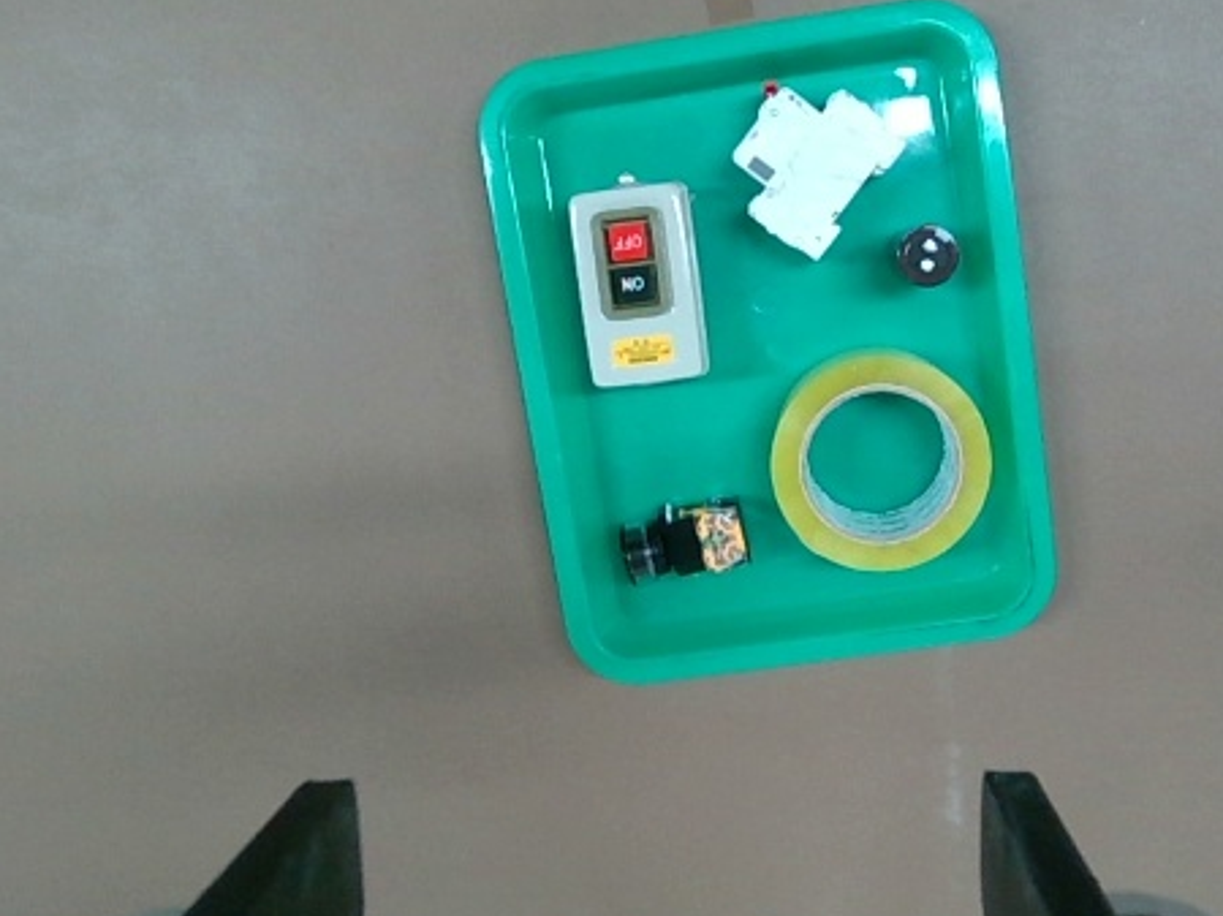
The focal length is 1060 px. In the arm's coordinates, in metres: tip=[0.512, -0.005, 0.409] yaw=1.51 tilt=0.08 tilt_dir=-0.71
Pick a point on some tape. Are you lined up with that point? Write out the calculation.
Tape: pixel (881, 460)
Going straight down, the gripper lands at: (762, 394)
Offset right in the image ~ 0.064 m
Offset up in the image ~ -0.038 m
Image right, in the arm's axes = (cos(yaw), sin(yaw)) = (cos(1.51), sin(1.51)) = (0.061, 0.998)
Image up, in the arm's axes = (-sin(yaw), cos(yaw)) = (-0.998, 0.061)
Move = offset right * image right + offset up * image up = 0.064 * (0.061, 0.998) + (-0.038) * (-0.998, 0.061) = (0.042, 0.062) m
Goal = tip + move = (0.512, -0.005) + (0.042, 0.062) = (0.554, 0.057) m
Distance to move = sqrt(0.042**2 + 0.062**2) = 0.075 m
Lined up (within 0.02 m)? 0.075 >= 0.02, so no
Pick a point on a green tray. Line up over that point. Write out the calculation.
Green tray: pixel (531, 278)
Going straight down, the gripper lands at: (762, 394)
Offset right in the image ~ -0.116 m
Offset up in the image ~ 0.067 m
Image right, in the arm's axes = (cos(yaw), sin(yaw)) = (cos(1.51), sin(1.51)) = (0.061, 0.998)
Image up, in the arm's axes = (-sin(yaw), cos(yaw)) = (-0.998, 0.061)
Move = offset right * image right + offset up * image up = -0.116 * (0.061, 0.998) + 0.067 * (-0.998, 0.061) = (-0.074, -0.112) m
Goal = tip + move = (0.512, -0.005) + (-0.074, -0.112) = (0.438, -0.117) m
Distance to move = sqrt((-0.074)**2 + (-0.112)**2) = 0.134 m
Lined up before moving (within 0.02 m)? 0.134 >= 0.02, so no
